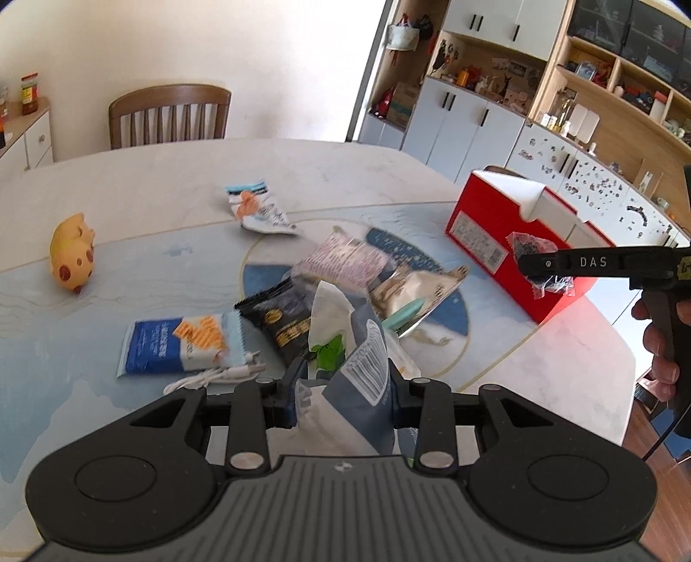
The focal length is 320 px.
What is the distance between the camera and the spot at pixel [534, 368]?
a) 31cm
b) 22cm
a
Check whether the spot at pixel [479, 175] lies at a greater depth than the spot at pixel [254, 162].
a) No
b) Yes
a
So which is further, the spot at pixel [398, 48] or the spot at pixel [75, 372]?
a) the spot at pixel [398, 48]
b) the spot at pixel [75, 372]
a
